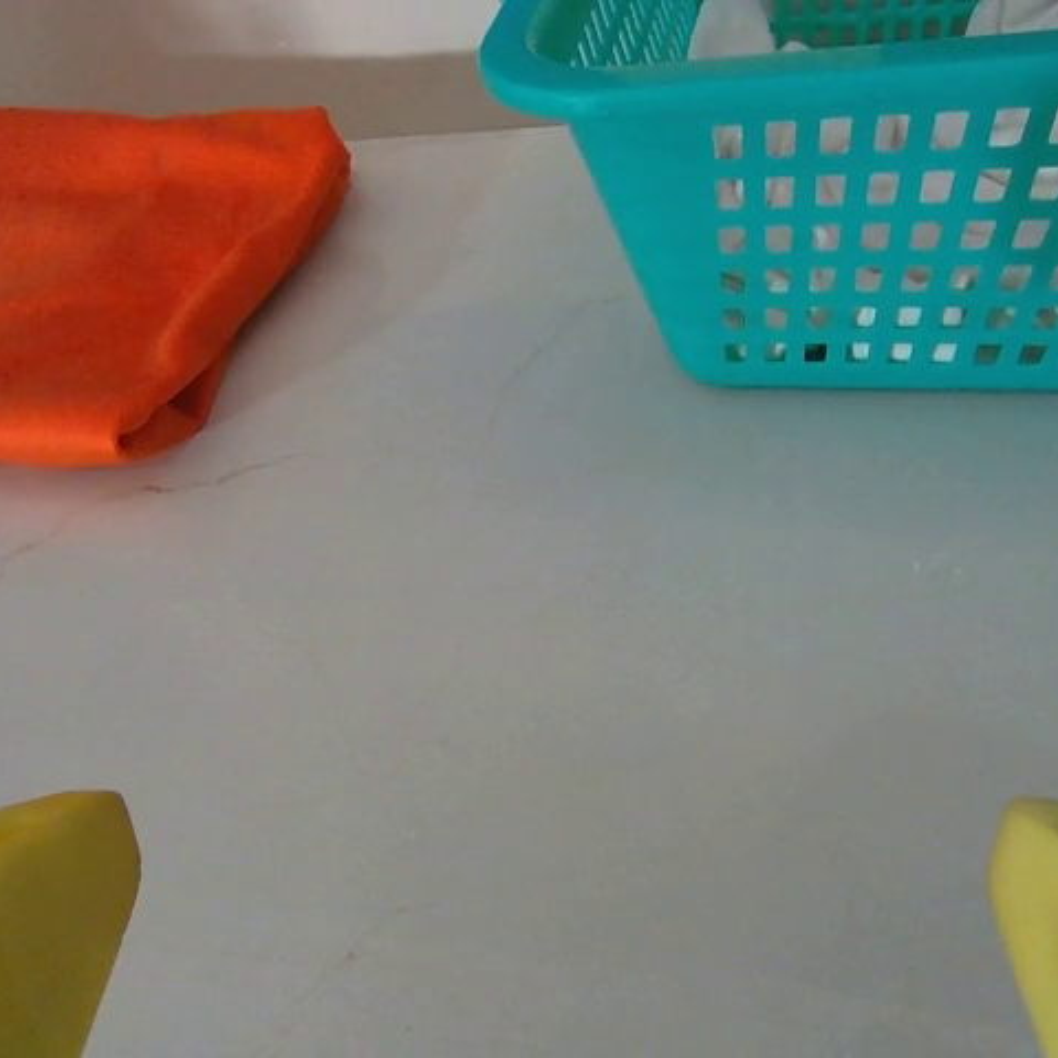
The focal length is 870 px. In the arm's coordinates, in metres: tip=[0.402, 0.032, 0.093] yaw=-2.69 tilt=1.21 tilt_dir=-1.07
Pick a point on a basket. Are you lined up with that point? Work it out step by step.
Basket: at (909, 243)
Spot straight below the gripper: (627, 1018)
Offset right in the picture ≈ 0.076 m
Offset up in the picture ≈ 0.138 m
Picture right, in the arm's axes = (cos(yaw), sin(yaw)) = (cos(-2.69), sin(-2.69)) = (-0.900, -0.436)
Picture up, in the arm's axes = (-sin(yaw), cos(yaw)) = (0.436, -0.900)
Move = offset right × picture right + offset up × picture up = 0.076 × (-0.900, -0.436) + 0.138 × (0.436, -0.900) = (-0.008, -0.157) m
New position = tip + move = (0.402, 0.032) + (-0.008, -0.157) = (0.394, -0.125) m
Length of the move = √((-0.008)² + (-0.157)²) = 0.157 m
Lined up (within 0.02 m)? 0.157 ≥ 0.02, so no
